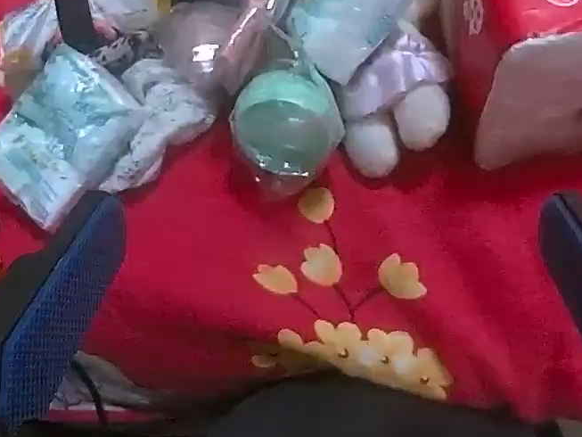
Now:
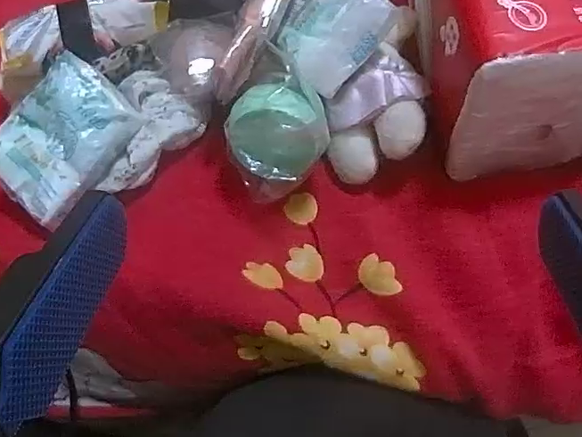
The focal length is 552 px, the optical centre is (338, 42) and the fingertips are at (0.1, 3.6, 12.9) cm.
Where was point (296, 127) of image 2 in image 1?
[306, 120]
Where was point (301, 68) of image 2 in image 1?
[310, 53]
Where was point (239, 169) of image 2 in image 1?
[248, 165]
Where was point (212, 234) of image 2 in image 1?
[220, 234]
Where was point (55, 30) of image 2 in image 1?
[53, 21]
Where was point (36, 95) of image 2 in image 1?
[32, 92]
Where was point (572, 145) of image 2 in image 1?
out of view
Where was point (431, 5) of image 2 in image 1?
out of view
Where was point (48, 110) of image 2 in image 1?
[45, 107]
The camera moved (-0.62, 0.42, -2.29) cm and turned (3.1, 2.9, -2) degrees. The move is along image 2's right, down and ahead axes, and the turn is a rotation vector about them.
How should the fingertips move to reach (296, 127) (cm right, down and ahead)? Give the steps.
Match in image 1: (306, 120)
Lens distortion: small
Corrected for the turn = (306, 120) rotated by (-3.1, -2.9, 2) degrees = (274, 149)
Parallax in x = 274 - 296 = -22 px
Pixels from centre = 274 - 338 = -64 px
Depth = (focal length * move right - pixels from centre * move ahead) / parallax = (552 * (-0.62) - (-64) * (-2.29)) / (-22) = (-342.24 - 146.56) / (-22) = -488.8 / (-22) = 22.2 cm
Right of the camera = (x - centre x) * depth / focal length = (296 - 338) * 22.2 / 552 = -1.7 cm
Down from the camera = (y - centre y) * depth / focal length = (127 - 42) * 22.2 / 552 = 3.4 cm
From the fingertips = (right, down, depth) - fingertips = (-1.7, 3.4, 22.2) - (0.1, 3.6, 12.9) = (-1.8, -0.2, 9.3) cm
Between the fingers? no
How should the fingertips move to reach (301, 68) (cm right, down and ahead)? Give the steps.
Match in image 1: (310, 53)
Lens distortion: small
Corrected for the turn = (310, 53) rotated by (-3.1, -2.9, 2) degrees = (281, 82)
Parallax in x = 281 - 301 = -20 px
Pixels from centre = 281 - 338 = -57 px
Depth = (focal length * move right - pixels from centre * move ahead) / parallax = (552 * (-0.62) - (-57) * (-2.29)) / (-20) = (-342.24 - 130.53) / (-20) = -472.77 / (-20) = 23.6 cm
Right of the camera = (x - centre x) * depth / focal length = (301 - 338) * 23.6 / 552 = -1.6 cm
Down from the camera = (y - centre y) * depth / focal length = (68 - 42) * 23.6 / 552 = 1.1 cm
From the fingertips = (right, down, depth) - fingertips = (-1.6, 1.1, 23.6) - (0.1, 3.6, 12.9) = (-1.7, -2.5, 10.7) cm
Between the fingers? no
